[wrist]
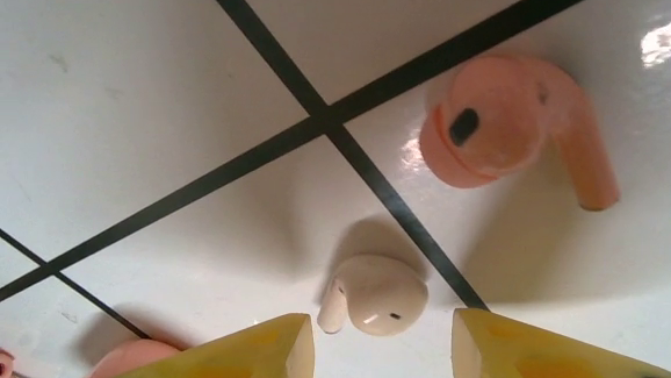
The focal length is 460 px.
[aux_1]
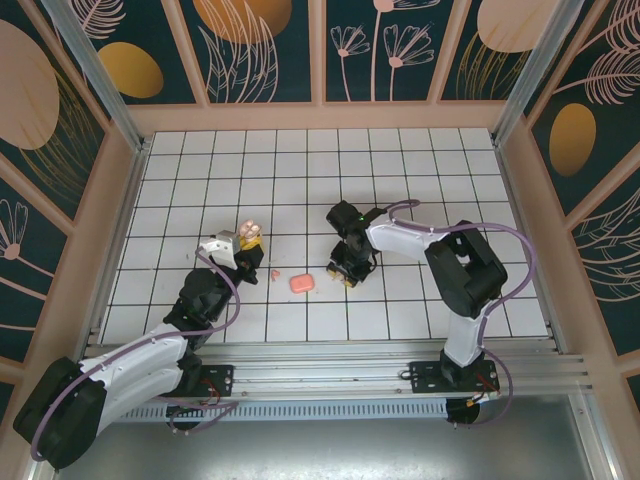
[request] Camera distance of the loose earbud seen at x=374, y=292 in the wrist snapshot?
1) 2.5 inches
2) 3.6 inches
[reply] 2
